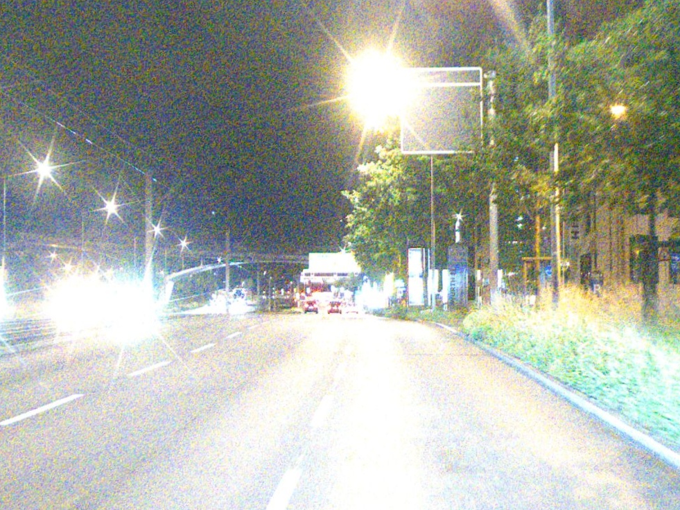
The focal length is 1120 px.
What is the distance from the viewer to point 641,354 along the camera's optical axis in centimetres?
1290

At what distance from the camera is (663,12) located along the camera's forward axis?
14935 millimetres

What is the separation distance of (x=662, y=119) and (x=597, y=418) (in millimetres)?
4421

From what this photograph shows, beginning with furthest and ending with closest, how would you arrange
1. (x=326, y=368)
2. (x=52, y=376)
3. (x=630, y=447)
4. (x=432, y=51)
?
(x=432, y=51)
(x=326, y=368)
(x=52, y=376)
(x=630, y=447)

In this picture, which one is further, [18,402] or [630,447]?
[18,402]

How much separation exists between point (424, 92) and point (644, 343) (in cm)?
2043

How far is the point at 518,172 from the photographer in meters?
25.8

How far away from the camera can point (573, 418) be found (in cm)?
1279

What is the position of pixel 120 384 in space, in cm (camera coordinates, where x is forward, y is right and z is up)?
(1658, -319, -180)

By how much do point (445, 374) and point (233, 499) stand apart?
1128 cm

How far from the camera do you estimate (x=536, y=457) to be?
983 cm

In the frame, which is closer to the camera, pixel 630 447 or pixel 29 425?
pixel 630 447

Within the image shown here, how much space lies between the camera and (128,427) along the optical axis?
1170cm

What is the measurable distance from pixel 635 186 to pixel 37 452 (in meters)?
9.84

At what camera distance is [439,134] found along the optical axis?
32743 mm

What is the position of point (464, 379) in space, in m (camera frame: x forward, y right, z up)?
(17.92, 2.00, -1.92)

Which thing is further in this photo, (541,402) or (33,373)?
(33,373)

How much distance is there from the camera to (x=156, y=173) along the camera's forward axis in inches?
2299

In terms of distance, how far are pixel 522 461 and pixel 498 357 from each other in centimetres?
1407

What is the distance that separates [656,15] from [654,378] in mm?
5523

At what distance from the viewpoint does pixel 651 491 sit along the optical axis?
8.13 meters

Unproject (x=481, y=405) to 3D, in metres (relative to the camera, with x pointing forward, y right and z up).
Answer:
(14.17, 1.80, -1.82)

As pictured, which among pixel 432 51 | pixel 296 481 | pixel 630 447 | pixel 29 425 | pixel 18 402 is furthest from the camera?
pixel 432 51
